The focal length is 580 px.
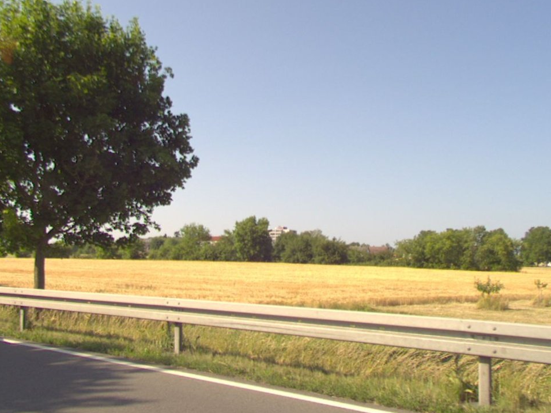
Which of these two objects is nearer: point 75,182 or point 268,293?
point 75,182

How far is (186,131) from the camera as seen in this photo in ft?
50.8

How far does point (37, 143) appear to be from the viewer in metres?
13.1

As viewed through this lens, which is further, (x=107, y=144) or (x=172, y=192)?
(x=172, y=192)

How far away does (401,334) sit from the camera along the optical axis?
978 inches

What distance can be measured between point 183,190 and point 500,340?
48.7 ft

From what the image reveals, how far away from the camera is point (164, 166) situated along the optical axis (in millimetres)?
14744

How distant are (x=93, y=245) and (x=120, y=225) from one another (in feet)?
3.56

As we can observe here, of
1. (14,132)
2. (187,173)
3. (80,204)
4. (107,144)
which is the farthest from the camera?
(187,173)

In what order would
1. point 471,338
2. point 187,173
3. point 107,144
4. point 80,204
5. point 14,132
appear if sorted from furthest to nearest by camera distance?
point 471,338
point 187,173
point 107,144
point 80,204
point 14,132

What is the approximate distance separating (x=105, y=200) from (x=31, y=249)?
247 cm

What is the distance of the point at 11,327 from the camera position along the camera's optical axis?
33.4 ft

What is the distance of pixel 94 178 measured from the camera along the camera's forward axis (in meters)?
13.7

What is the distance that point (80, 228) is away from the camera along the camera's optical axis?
54.5ft

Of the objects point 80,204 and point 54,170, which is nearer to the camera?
point 80,204

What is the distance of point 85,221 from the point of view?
13.6 m

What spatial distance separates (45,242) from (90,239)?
117 centimetres

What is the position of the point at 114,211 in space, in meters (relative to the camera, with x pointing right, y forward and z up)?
(-4.10, 14.43, -0.13)

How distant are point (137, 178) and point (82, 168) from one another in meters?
1.65

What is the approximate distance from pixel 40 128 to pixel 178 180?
513 cm

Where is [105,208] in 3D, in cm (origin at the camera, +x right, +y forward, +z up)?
(-415, 1383, -4)

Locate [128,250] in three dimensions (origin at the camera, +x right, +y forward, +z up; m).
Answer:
(-4.18, 16.01, -1.22)

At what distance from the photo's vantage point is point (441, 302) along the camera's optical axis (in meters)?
41.4
